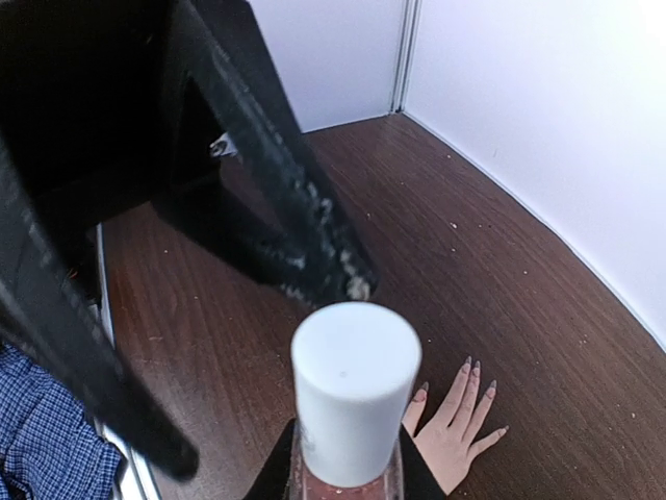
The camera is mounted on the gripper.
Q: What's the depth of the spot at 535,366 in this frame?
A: about 392 millimetres
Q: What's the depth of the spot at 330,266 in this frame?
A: about 62 millimetres
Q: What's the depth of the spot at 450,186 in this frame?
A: about 629 millimetres
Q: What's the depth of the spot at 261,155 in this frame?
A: about 61 millimetres
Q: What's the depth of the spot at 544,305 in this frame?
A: about 458 millimetres
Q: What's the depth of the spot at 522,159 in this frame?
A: about 607 millimetres
